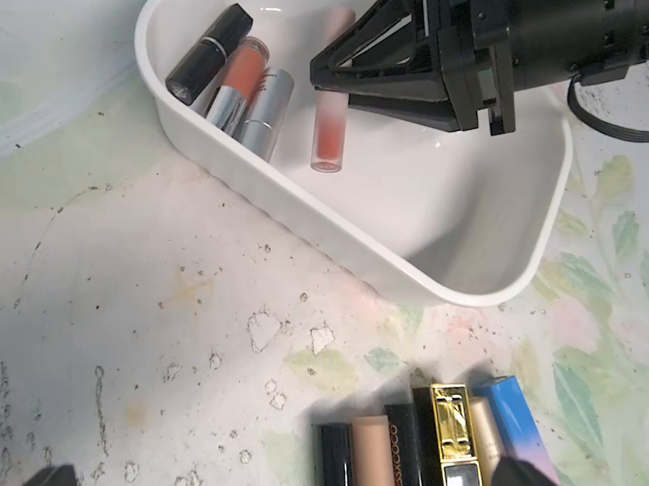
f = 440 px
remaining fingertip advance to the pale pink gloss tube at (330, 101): 19 centimeters.
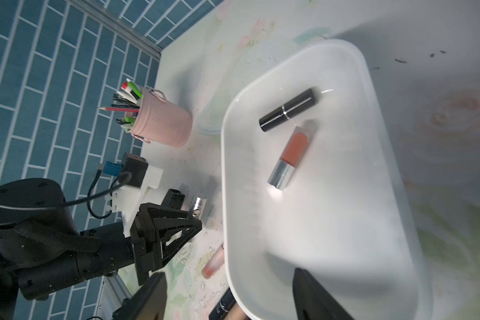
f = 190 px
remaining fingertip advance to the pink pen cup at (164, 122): 33 centimeters.
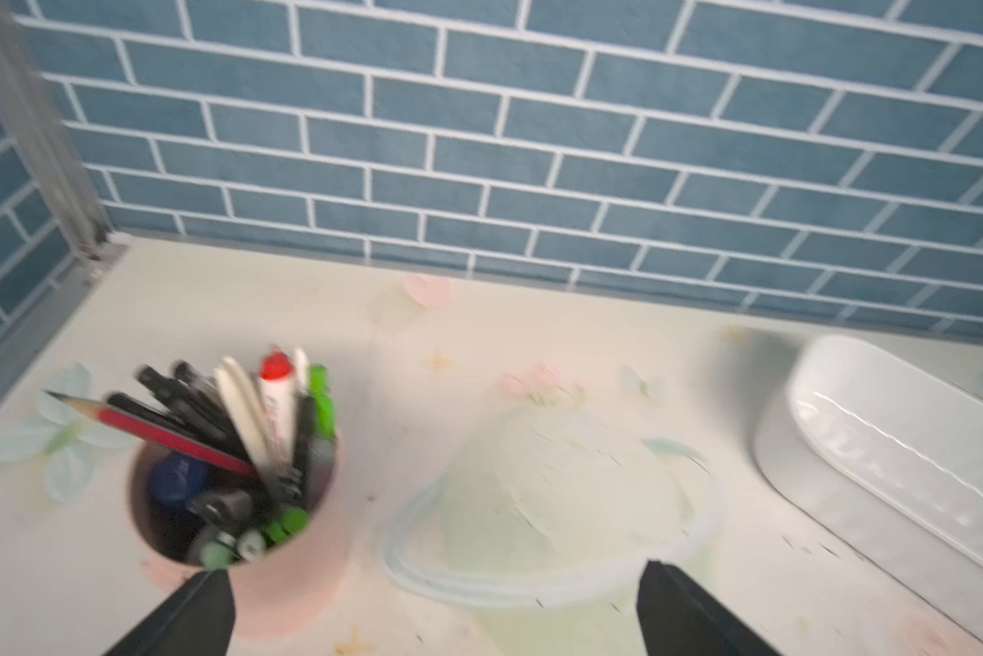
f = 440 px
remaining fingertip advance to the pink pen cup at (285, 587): 7 centimeters.
